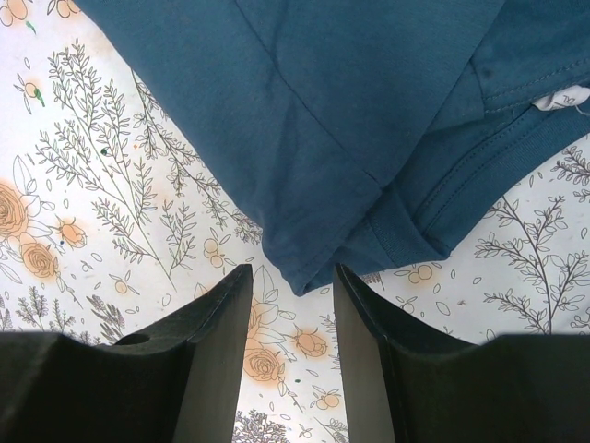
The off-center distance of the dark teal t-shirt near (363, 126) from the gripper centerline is 3 cm to the right.
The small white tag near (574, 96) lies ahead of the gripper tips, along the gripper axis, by 6 cm.
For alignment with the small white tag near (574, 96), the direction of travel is right.
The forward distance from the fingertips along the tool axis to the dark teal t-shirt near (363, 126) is 6 cm.
